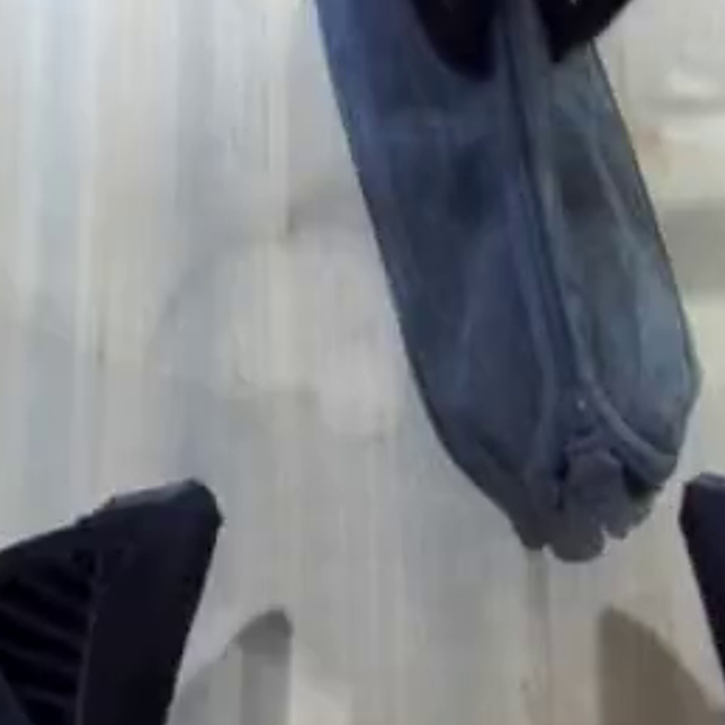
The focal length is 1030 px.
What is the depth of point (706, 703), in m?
0.321
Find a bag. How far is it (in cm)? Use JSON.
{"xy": [538, 310], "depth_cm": 26.6}
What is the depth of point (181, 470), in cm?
33.1
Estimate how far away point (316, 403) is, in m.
0.338
